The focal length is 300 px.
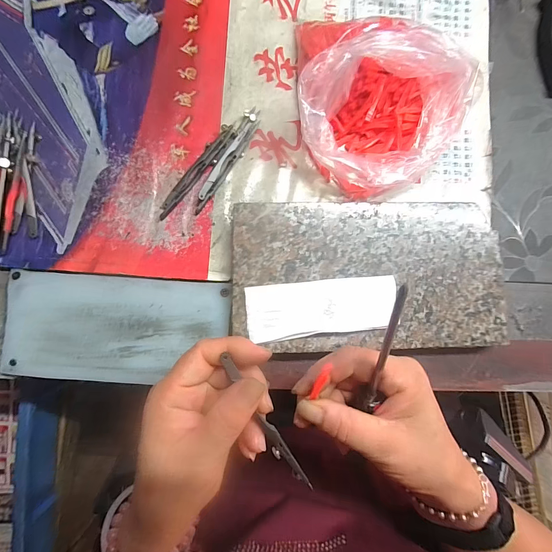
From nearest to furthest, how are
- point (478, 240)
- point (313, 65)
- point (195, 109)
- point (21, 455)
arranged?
point (313, 65), point (478, 240), point (195, 109), point (21, 455)

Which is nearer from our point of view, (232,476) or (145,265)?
(145,265)

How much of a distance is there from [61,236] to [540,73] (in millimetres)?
518

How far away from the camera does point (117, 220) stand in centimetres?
28.2

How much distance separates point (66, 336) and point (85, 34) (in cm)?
29.8

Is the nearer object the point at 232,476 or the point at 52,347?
the point at 52,347

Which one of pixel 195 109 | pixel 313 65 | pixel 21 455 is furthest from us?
pixel 21 455

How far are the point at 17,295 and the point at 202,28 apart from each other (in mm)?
319

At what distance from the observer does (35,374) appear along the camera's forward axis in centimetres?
26.2

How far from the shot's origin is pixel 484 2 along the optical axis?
318 millimetres

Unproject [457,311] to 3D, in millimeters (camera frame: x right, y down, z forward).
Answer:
(161, 31, 263)

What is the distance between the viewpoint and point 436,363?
28.2 cm

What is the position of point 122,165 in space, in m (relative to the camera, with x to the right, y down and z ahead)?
(-0.149, -0.107, 0.288)

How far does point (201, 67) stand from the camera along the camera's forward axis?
30.2 centimetres

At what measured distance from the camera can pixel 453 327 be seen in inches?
10.28

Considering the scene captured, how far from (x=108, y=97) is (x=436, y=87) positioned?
319 mm

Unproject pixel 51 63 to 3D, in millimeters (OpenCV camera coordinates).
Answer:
(-225, -213, 297)

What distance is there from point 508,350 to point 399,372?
0.175 m

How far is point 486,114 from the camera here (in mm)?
305

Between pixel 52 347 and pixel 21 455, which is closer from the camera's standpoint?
pixel 52 347

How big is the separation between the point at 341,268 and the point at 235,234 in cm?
9.9

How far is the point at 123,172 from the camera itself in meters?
0.288

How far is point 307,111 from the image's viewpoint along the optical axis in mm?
247
